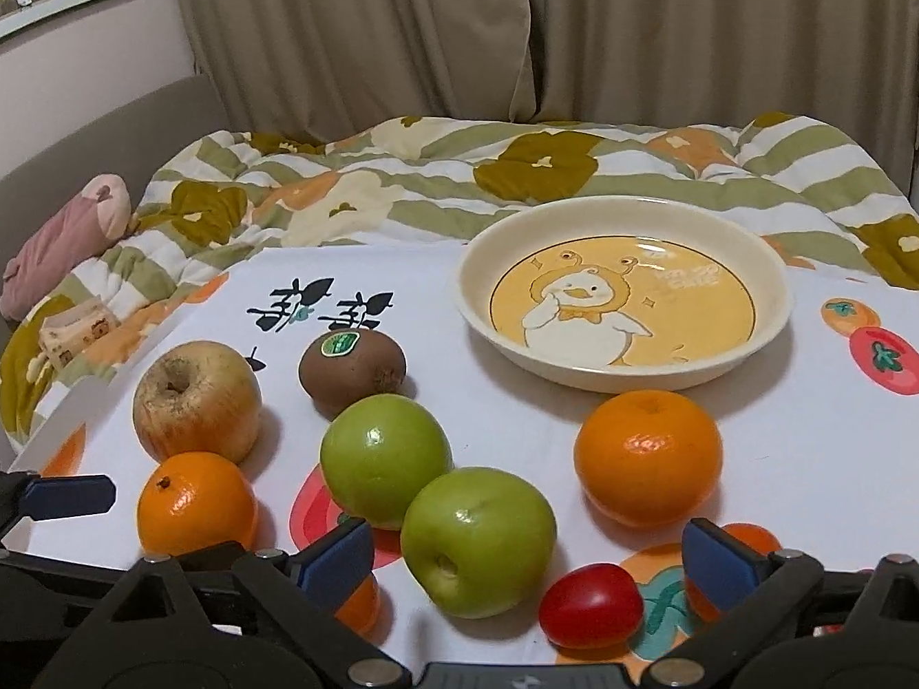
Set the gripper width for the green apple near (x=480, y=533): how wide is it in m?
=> Around 0.053 m
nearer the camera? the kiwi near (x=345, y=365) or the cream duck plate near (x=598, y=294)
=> The kiwi
